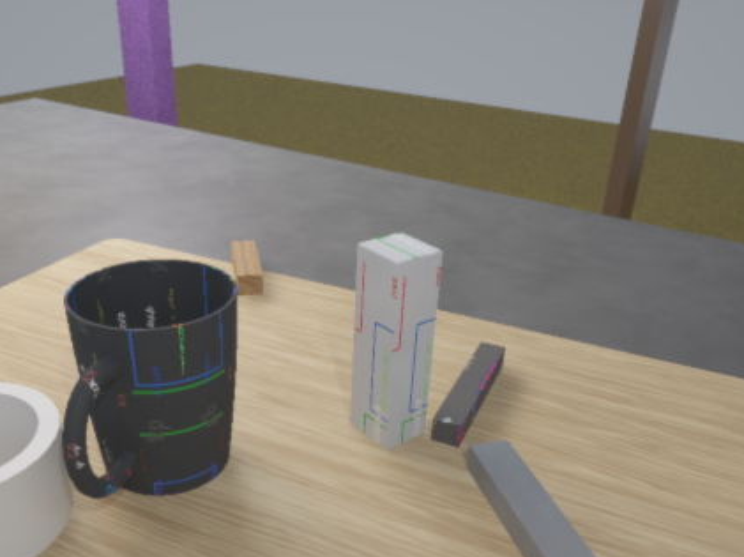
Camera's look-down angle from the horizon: 24 deg
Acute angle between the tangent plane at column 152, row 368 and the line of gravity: 3 deg
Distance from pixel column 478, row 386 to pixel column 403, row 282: 112 mm
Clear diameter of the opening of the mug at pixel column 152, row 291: 79 mm
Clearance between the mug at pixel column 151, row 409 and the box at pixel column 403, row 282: 65 mm
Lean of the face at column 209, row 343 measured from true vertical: 2 deg
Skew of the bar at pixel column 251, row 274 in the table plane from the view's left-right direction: 77 deg
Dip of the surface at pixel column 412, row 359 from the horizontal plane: 90 deg
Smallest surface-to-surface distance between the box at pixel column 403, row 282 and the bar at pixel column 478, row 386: 5 mm
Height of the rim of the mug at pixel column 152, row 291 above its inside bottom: 97 mm
